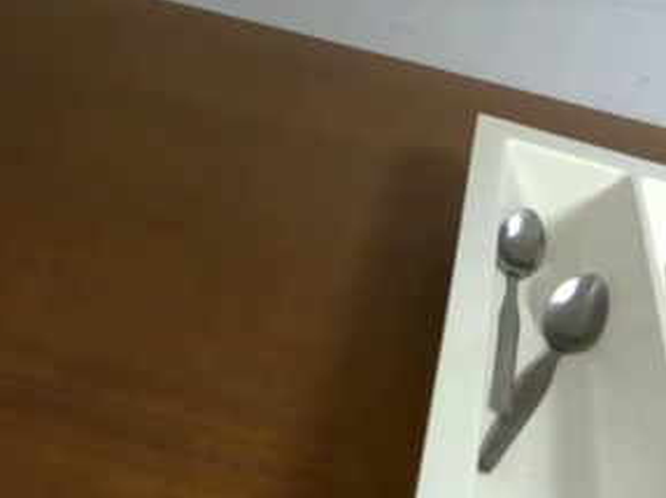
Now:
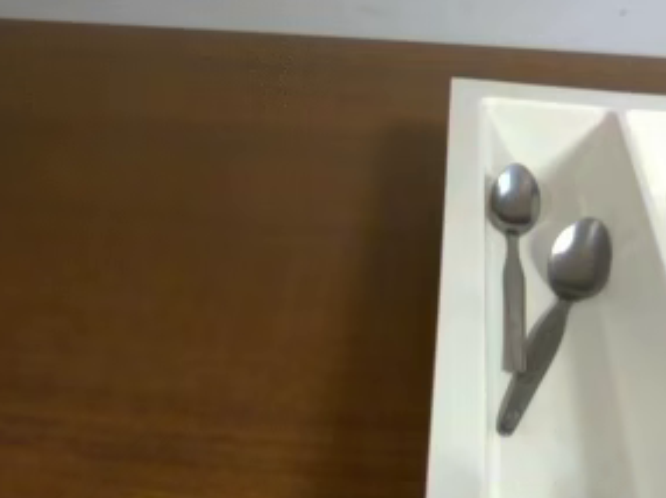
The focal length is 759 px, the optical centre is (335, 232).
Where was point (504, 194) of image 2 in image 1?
[511, 236]
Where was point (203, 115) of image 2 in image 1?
[225, 102]
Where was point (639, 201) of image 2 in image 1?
[644, 267]
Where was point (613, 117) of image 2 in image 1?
[628, 181]
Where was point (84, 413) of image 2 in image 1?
[71, 379]
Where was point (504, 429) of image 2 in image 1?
[483, 467]
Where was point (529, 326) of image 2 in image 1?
[519, 370]
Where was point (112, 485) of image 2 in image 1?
[90, 456]
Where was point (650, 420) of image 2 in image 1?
[626, 482]
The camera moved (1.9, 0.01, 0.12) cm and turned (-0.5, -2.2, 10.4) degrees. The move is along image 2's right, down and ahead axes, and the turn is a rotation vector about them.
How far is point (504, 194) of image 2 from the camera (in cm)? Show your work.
Match in image 1: (511, 236)
Lens distortion: small
Without the rotation = (511, 236) rotated by (0.5, 2.2, -10.4) degrees = (539, 195)
Parallax in x = 539 − 504 = 35 px
Pixels from centre = 539 − 335 = 204 px
Depth = (focal length × move right − pixels from centre × move ahead) ÷ parallax = (759 × 1.9 − 204 × 0.12) ÷ 35 = (1442.1 − 24.48) ÷ 35 = 1417.62 ÷ 35 = 40.5 cm
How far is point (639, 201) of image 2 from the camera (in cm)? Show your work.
Match in image 1: (644, 267)
Lens distortion: small
Without the rotation = (644, 267) rotated by (0.5, 2.2, -10.4) degrees = (679, 201)
Parallax in x = 679 − 639 = 40 px
Pixels from centre = 679 − 335 = 344 px
Depth = (focal length × move right − pixels from centre × move ahead) ÷ parallax = (759 × 1.9 − 344 × 0.12) ÷ 40 = (1442.1 − 41.28) ÷ 40 = 1400.82 ÷ 40 = 35.0 cm
